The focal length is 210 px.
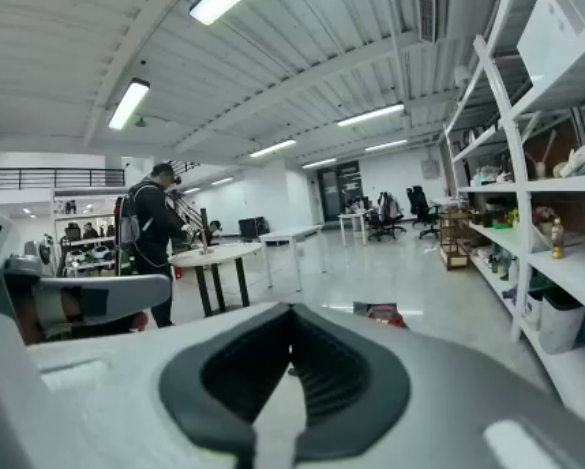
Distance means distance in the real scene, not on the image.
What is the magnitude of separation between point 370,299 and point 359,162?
4374mm

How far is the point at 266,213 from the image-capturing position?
536.0cm

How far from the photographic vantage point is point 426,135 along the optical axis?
15.334 feet

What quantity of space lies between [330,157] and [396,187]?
2.030m

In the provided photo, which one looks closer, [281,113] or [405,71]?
[405,71]

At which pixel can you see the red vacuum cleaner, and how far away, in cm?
[381, 315], 106.5 cm

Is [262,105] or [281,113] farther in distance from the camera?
[281,113]

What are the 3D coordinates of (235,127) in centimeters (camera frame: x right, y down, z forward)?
(-118.1, -215.6, 375.0)

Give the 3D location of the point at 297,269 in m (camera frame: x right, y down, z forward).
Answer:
(0.070, 0.451, 2.676)

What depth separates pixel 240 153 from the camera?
200.76 inches

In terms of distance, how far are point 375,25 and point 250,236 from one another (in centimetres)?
510.9

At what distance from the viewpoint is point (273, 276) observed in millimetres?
3492

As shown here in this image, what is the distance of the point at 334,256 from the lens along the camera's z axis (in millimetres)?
4135

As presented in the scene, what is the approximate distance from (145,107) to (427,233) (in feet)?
20.454

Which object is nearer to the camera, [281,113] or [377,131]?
[281,113]

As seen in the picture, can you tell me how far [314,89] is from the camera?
275.5 cm

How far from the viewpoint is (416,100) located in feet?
10.348

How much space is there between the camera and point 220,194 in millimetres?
5595
